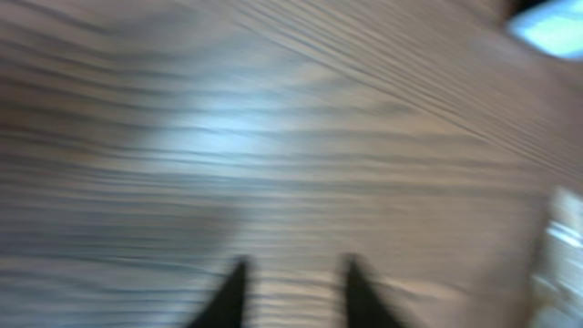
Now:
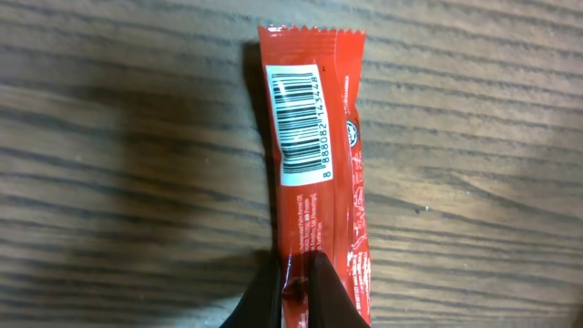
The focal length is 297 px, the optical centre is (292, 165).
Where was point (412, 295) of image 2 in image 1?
out of view
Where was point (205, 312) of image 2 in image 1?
out of view
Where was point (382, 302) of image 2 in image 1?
out of view
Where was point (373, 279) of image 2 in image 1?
out of view
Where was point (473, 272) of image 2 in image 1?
out of view
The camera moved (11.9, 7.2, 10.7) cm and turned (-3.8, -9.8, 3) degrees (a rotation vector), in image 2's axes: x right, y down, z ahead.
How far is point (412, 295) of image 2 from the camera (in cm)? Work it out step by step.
In image 1: out of view, so can't triangulate
Estimated depth ≈ 11.5 cm
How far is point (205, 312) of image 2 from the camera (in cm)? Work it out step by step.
In image 1: out of view, so can't triangulate
Estimated depth ≈ 9.4 cm
